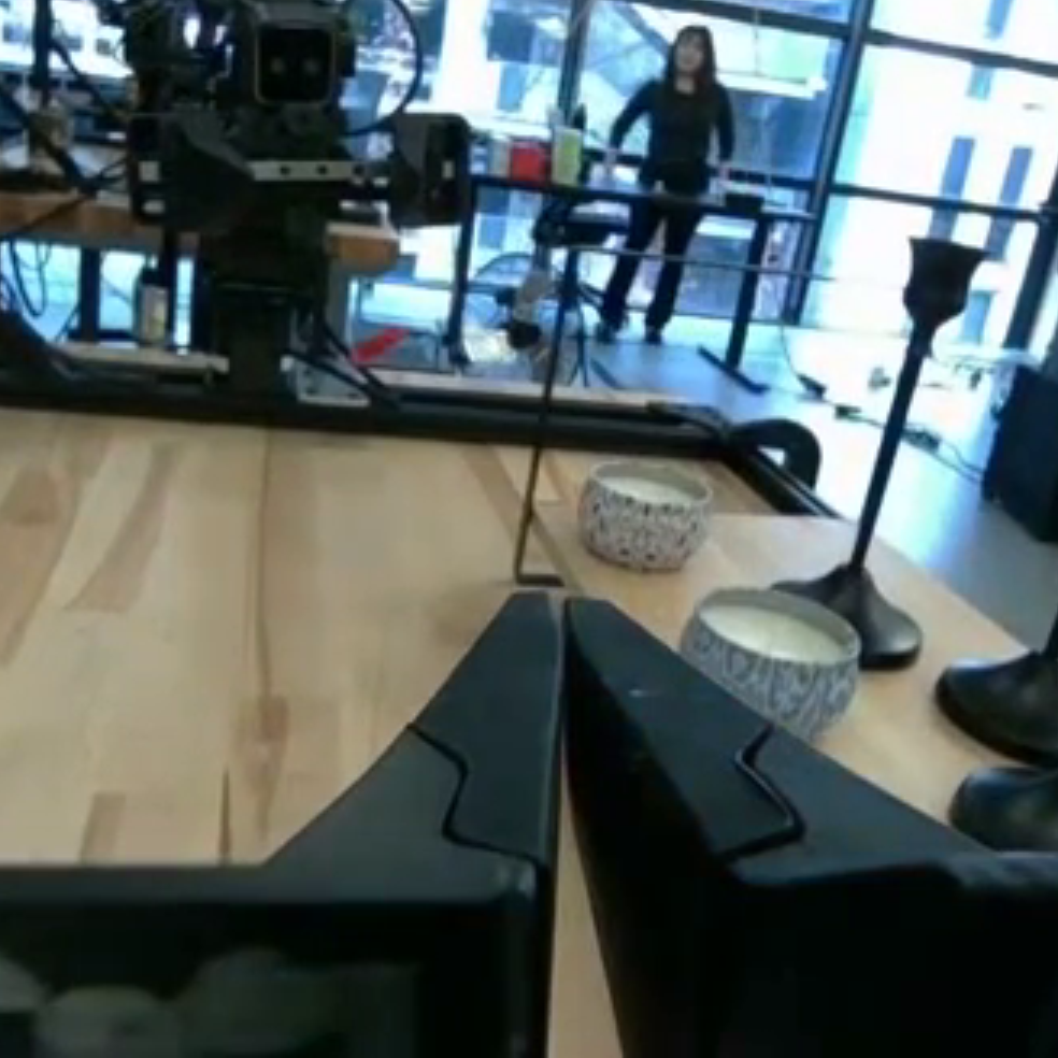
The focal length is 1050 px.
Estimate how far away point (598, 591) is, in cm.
45.9
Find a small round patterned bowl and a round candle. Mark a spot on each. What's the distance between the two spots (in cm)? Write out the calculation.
Small round patterned bowl: pixel (640, 498), depth ~ 47.9 cm
Round candle: pixel (756, 627), depth ~ 38.6 cm
Difference in the image plane ~ 5.4 cm
Depth difference = 47.9 - 38.6 = 9.3 cm
Straight-line distance = sqrt(difference in the image plane**2 + depth difference**2) = sqrt(5.4**2 + 9.3**2) = 10.8 cm
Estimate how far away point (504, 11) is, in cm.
398.1
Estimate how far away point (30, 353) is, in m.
0.727
